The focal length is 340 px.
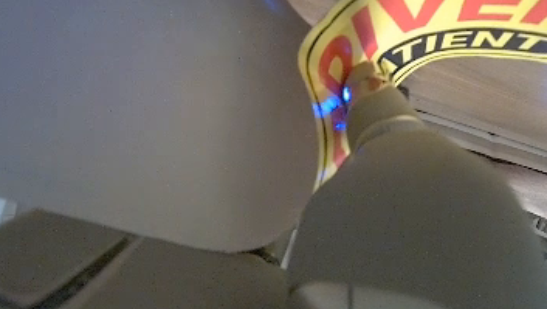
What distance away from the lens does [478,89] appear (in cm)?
30.4

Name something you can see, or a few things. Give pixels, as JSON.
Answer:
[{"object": "sticker", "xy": [491, 6]}]

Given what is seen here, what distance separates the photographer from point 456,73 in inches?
10.48

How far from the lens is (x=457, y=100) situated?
1.377ft

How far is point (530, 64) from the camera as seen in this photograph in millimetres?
180

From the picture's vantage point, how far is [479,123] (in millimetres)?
620

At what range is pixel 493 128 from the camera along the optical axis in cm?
62.9
